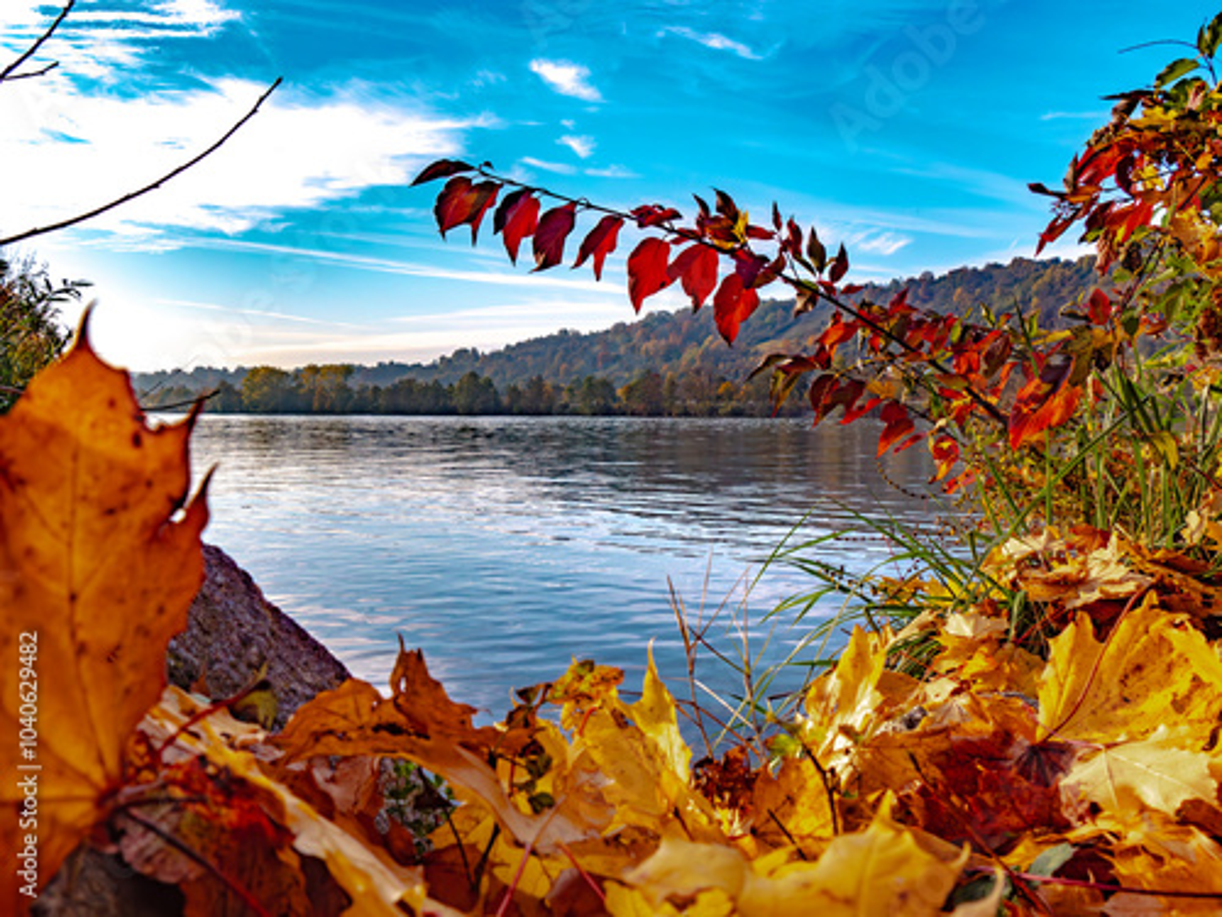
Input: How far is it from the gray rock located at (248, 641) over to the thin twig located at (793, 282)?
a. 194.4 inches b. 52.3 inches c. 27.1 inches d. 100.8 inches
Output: c.
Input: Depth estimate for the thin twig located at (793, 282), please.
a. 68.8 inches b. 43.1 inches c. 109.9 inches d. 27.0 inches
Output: b.
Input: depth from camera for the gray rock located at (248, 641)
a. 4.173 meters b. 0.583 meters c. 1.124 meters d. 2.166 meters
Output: c.
